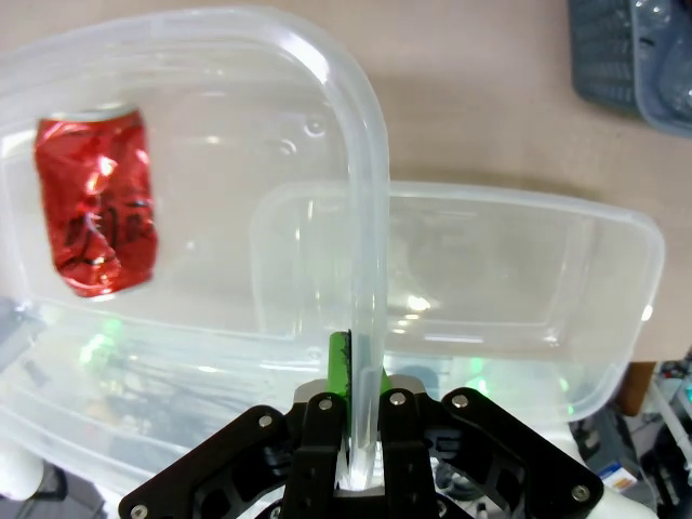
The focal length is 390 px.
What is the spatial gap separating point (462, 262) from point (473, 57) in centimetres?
19.1

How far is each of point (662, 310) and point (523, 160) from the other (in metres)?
0.269

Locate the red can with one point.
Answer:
[92, 207]

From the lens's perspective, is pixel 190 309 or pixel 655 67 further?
pixel 190 309

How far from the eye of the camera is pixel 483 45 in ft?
0.928

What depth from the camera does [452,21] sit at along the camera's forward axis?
0.277 meters

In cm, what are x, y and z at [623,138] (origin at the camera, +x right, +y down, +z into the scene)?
(26.4, -12.4, 29.5)

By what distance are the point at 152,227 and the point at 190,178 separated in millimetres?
67

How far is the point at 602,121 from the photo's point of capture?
29.2cm

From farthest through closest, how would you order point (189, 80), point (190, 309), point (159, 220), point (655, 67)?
point (190, 309) → point (159, 220) → point (189, 80) → point (655, 67)

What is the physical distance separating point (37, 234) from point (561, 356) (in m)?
0.674

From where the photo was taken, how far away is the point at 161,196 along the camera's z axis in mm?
348

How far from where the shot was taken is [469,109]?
12.17 inches

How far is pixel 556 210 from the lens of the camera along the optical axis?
1.098 feet

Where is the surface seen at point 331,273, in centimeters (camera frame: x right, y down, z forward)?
(-1.4, 0.4, 36.0)

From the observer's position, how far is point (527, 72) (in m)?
0.287

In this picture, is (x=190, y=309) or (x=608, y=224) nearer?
(x=608, y=224)

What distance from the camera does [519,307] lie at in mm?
383
